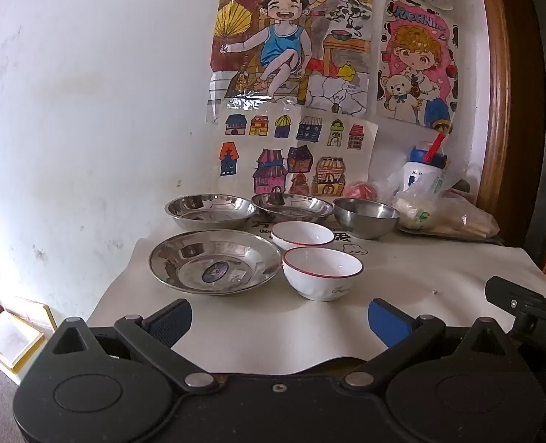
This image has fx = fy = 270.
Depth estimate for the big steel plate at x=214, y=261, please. 34.0 centimetres
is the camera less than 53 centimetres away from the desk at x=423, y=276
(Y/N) Y
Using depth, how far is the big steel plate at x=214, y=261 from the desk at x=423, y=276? 28.7 centimetres
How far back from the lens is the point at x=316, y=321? 24.1 centimetres
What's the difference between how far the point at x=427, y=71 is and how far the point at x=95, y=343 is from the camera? 49.5 centimetres
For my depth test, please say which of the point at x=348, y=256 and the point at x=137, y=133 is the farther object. the point at x=137, y=133
